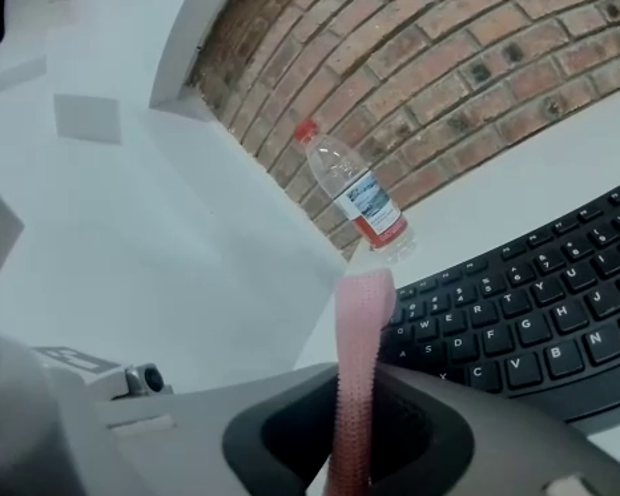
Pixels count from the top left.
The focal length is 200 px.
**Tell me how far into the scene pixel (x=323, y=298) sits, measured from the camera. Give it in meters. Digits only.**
0.508

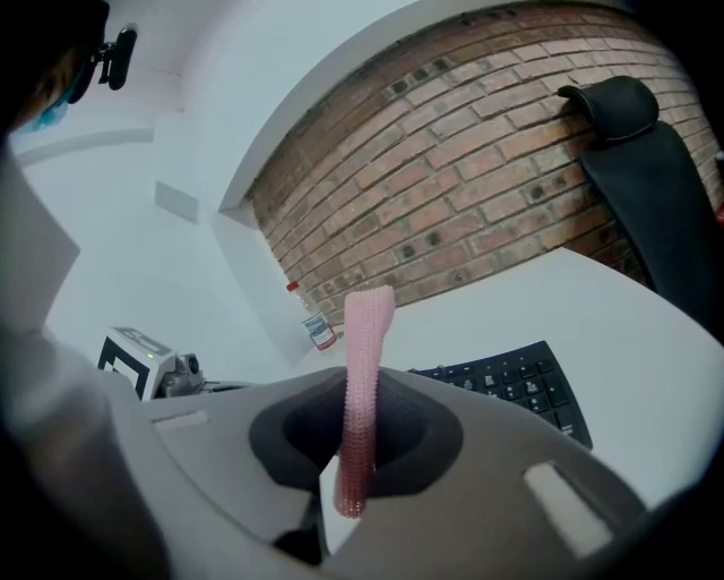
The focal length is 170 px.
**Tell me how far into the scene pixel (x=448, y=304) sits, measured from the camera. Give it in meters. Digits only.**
0.386

